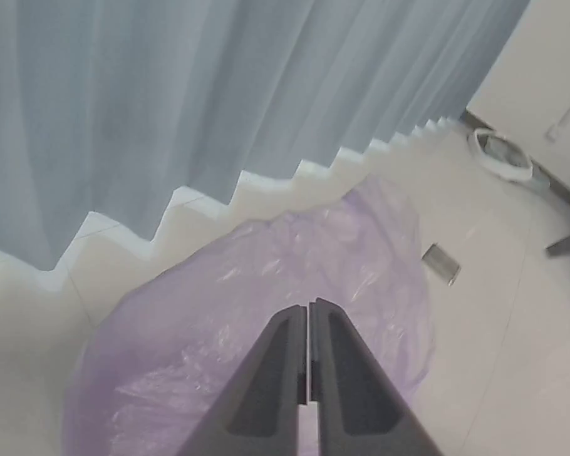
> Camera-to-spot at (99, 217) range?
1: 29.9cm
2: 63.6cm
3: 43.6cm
2
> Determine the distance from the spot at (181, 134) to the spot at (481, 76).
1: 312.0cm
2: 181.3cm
2
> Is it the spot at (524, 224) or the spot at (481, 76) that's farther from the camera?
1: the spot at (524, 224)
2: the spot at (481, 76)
2
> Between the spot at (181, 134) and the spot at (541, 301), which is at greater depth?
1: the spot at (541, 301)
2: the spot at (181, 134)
1
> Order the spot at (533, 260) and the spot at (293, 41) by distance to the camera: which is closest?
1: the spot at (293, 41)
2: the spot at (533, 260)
1
